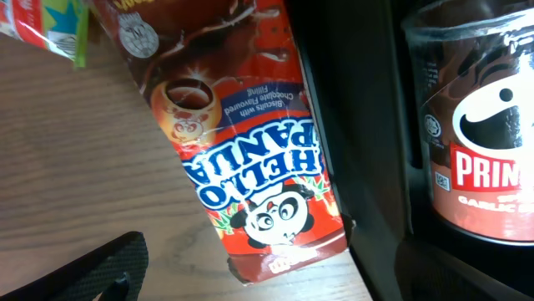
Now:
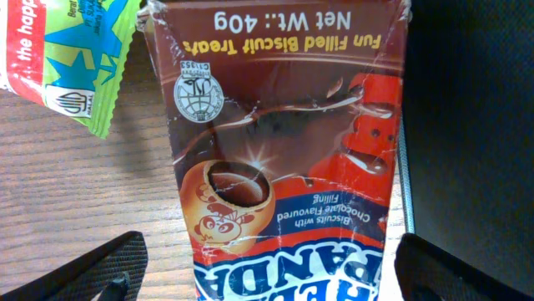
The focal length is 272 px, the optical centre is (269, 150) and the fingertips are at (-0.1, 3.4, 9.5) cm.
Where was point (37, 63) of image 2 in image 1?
[37, 12]
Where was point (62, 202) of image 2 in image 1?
[65, 139]
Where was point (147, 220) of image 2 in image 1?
[140, 150]
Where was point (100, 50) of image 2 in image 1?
out of view
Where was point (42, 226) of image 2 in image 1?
[51, 161]
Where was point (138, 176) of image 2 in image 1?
[127, 113]
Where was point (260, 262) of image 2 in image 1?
[225, 148]
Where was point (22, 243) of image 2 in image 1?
[35, 177]
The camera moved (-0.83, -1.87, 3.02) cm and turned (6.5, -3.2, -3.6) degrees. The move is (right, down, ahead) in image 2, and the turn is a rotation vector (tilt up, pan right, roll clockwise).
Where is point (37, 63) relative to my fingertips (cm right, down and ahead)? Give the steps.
In image 1: (37, 12)
Lens distortion: small
Without the rotation = (37, 12) rotated by (-6.5, 3.2, 3.6) degrees = (80, 41)
Shift in x = 80 - 37 = 43 px
Pixels from centre = 80 - 269 = -189 px
Depth = (focal length × move right - pixels from centre × move ahead) / shift = (272 × (-0.83) - (-189) × 3.02) / 43 = (-225.76 - (-570.78)) / 43 = 345.02 / 43 = 8.0 cm
Right of the camera = (x - centre x) × depth / focal length = (37 - 269) × 8.0 / 272 = -6.8 cm
Down from the camera = (y - centre y) × depth / focal length = (63 - 150) × 8.0 / 272 = -2.6 cm
From the fingertips = (right, down, depth) - fingertips = (-6.8, -2.6, 8.0) - (-0.1, 3.4, 9.5) = (-6.7, -6.0, -1.5) cm
Would closing now pinch that exact spot? no
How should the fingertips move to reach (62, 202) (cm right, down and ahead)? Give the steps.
In image 1: (65, 139)
Lens distortion: small
Without the rotation = (65, 139) rotated by (-6.5, 3.2, 3.6) degrees = (88, 158)
Shift in y = 158 - 202 = -44 px
Pixels from centre = 158 - 150 = 8 px
Depth = (focal length × move down - pixels from centre × move ahead) / shift = (272 × (-1.87) - 8 × 3.02) / (-44) = (-508.64 - 24.16) / (-44) = -532.8 / (-44) = 12.1 cm
Right of the camera = (x - centre x) × depth / focal length = (62 - 269) × 12.1 / 272 = -9.2 cm
Down from the camera = (y - centre y) × depth / focal length = (202 - 150) × 12.1 / 272 = 2.3 cm
From the fingertips = (right, down, depth) - fingertips = (-9.2, 2.3, 12.1) - (-0.1, 3.4, 9.5) = (-9.1, -1.1, 2.6) cm
Would closing now pinch that exact spot? no
